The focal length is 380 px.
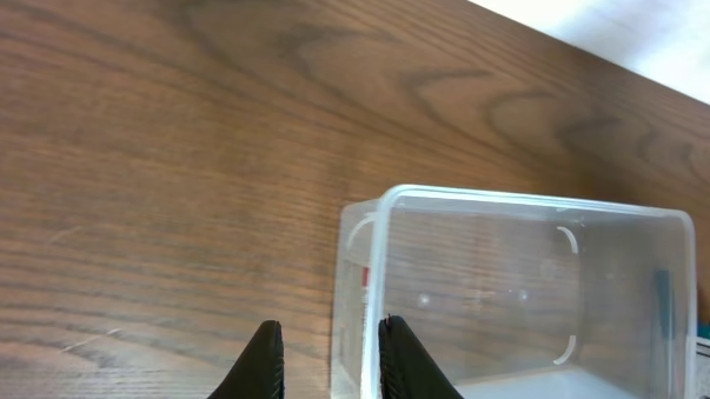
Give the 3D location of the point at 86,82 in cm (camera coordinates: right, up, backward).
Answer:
(-17.9, 7.8, -25.1)

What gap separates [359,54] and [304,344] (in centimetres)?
24.6

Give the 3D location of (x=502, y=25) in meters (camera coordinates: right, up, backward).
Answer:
(0.152, 0.180, -0.396)

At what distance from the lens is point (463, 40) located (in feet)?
1.230

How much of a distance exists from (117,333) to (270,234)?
121 millimetres

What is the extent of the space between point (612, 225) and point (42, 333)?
1.645ft

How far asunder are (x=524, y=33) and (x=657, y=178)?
0.878ft

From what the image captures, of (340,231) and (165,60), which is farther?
(340,231)

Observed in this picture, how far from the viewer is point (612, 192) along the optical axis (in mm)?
454

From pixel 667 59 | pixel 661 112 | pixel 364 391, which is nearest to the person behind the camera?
pixel 364 391

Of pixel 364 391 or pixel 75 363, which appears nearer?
pixel 364 391

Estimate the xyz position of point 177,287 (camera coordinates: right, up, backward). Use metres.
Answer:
(-0.126, -0.063, -0.268)

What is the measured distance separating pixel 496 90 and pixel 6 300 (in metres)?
0.428

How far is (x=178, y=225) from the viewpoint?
0.270 metres

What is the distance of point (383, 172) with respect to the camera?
33.5cm

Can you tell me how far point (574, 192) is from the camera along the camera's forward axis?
42.8cm

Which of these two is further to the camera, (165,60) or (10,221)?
(165,60)

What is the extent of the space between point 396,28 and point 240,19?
13.7cm

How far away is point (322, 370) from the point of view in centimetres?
30.8

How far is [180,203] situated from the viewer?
27.1 cm

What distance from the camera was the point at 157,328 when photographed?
262 millimetres

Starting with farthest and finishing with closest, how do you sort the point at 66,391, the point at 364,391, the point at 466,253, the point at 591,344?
the point at 591,344 → the point at 466,253 → the point at 66,391 → the point at 364,391

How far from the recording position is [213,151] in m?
0.281
